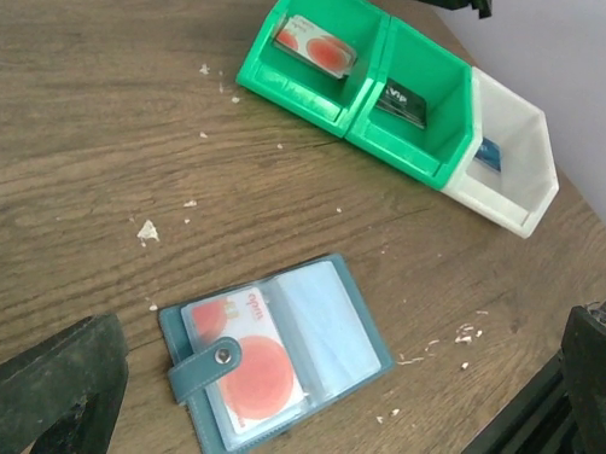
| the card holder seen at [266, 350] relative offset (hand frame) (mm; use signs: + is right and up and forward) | (-54, -184, 175) |
